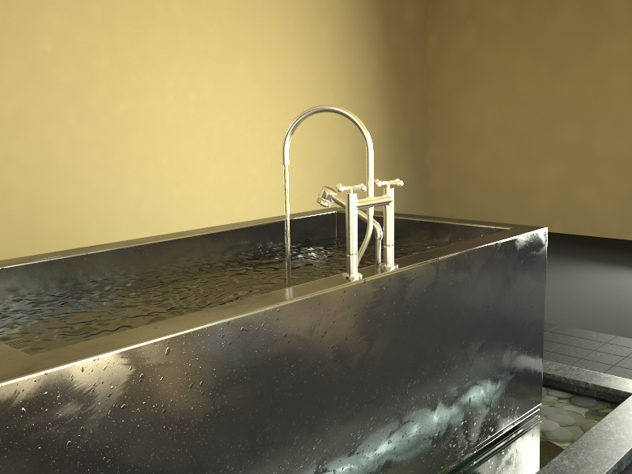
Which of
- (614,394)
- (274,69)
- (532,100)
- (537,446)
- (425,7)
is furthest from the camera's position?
(425,7)

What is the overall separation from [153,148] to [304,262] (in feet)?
9.75

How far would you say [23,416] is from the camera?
4.08 ft

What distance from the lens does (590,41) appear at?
6.56 m

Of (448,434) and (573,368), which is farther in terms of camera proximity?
(573,368)

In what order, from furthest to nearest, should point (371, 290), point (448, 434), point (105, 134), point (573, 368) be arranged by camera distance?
1. point (105, 134)
2. point (573, 368)
3. point (448, 434)
4. point (371, 290)

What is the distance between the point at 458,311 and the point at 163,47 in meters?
3.80

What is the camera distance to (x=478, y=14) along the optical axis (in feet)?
23.9

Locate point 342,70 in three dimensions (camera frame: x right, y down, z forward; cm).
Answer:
(25, -157, 679)

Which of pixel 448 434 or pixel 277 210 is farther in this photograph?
pixel 277 210

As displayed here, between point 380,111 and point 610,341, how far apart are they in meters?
4.11

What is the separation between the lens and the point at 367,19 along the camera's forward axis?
6985 millimetres

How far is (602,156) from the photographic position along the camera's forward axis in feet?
21.7

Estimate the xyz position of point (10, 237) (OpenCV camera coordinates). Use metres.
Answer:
(-1.96, 0.00, 4.61)

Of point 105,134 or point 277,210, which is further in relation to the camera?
point 277,210

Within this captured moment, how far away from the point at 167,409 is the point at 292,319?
0.38 m

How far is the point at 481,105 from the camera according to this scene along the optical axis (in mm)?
7395

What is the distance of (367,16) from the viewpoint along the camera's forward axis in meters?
6.98

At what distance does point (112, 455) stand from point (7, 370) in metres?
0.27

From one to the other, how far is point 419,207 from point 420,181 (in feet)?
0.94

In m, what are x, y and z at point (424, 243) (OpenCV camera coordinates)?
(0.45, 0.03, 2.97)

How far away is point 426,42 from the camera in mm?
7740

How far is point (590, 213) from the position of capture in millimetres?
6774
